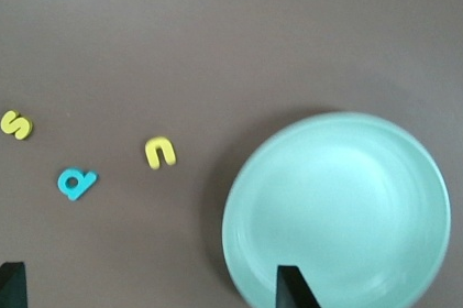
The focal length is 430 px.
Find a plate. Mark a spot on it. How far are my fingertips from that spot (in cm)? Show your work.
Where the fingertips would meet: pixel (155, 274), depth ≈ 16.4 cm
Plate: pixel (340, 199), depth ≈ 38.1 cm
Forward = object depth − fingertip depth = 38.1 − 16.4 = 21.7 cm
Right of the fingertips ≈ 15.2 cm
Down from the fingertips ≈ 1.2 cm
Straight-line distance = √(forward² + right² + down²) = √(21.7² + 15.2² + 1.2²) = 26.5 cm
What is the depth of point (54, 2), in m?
0.357
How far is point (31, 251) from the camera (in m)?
0.387
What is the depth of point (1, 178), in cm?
37.7
